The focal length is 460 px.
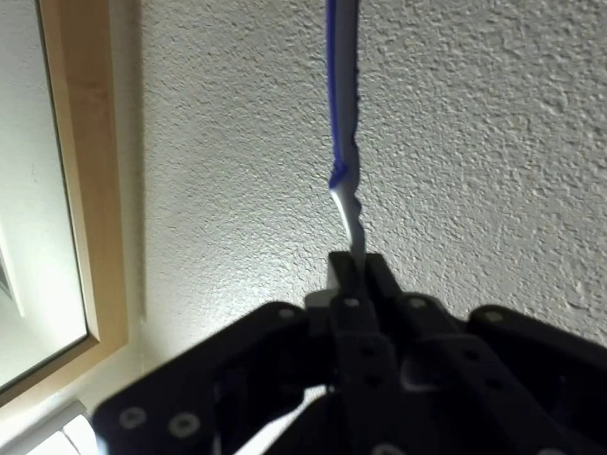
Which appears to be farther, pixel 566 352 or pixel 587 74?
pixel 587 74

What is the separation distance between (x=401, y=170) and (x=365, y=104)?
5.9 cm

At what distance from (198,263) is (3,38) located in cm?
46.7

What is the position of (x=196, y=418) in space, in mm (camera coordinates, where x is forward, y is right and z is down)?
(85, -20, 36)

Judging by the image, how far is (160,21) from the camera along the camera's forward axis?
0.460m

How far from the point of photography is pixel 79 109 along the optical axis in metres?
0.470

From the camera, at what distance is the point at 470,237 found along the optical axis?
356mm

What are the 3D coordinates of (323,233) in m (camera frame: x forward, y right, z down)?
(0.446, 0.019, 0.006)

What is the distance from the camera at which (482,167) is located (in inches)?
12.95

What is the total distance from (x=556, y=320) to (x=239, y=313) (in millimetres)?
368

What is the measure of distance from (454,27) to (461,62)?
0.074 ft

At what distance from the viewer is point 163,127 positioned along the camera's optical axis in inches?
20.72

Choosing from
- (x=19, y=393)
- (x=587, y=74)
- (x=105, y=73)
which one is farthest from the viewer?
(x=19, y=393)

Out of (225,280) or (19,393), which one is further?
(19,393)

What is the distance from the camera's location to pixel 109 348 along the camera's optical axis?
723 mm

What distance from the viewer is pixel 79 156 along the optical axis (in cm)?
49.7

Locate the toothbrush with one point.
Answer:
(344,114)

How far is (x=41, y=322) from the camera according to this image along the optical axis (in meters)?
1.203
